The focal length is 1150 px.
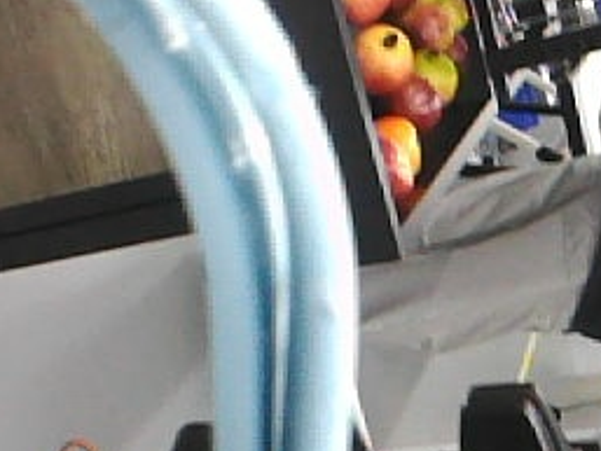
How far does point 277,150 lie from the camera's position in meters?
0.086

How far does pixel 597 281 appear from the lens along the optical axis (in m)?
2.003

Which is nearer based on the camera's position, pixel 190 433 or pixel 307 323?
pixel 307 323

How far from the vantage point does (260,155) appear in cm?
8.6

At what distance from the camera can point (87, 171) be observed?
50.24 inches

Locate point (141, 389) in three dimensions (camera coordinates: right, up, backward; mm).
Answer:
(-296, -305, -2144)

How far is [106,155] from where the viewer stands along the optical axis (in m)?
1.266

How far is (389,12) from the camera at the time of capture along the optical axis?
4.408 feet

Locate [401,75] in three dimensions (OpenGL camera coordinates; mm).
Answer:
(111, 165, -1274)

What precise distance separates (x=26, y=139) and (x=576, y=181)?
102.4 cm

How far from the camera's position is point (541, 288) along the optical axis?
2.036m

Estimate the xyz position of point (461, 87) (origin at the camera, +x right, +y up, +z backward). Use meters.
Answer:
(0.230, 0.197, -1.654)

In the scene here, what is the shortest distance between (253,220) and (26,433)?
1775 mm

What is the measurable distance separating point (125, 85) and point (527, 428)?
3.109ft

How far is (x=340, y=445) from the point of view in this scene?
3.71 inches

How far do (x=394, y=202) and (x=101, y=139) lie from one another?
34.4 centimetres

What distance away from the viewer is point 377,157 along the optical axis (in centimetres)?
109.6

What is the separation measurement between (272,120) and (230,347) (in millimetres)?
18
